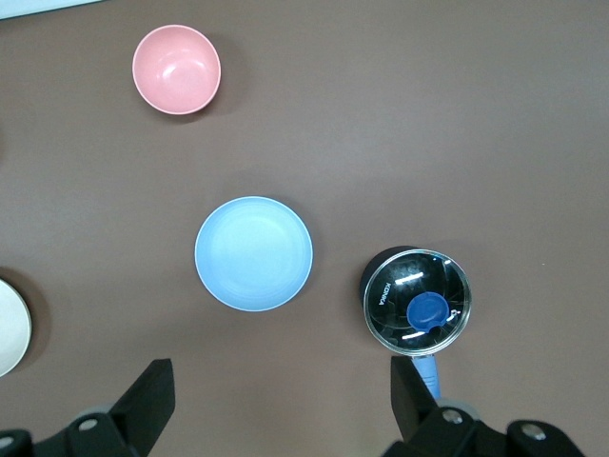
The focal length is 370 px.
The blue plate at column 254, row 253 is how far from the camera, in mm? -> 649
Pixel column 230, row 180 is how far from the camera, in mm? -> 641
Pixel column 299, row 189 is how far from the camera, in mm? -> 644
Pixel column 510, row 442 is how far from the camera, in mm? -> 95
Pixel column 498, row 265 is how far from the camera, in mm? -> 659
Pixel column 428, row 260 is how far from the camera, in mm? -> 587
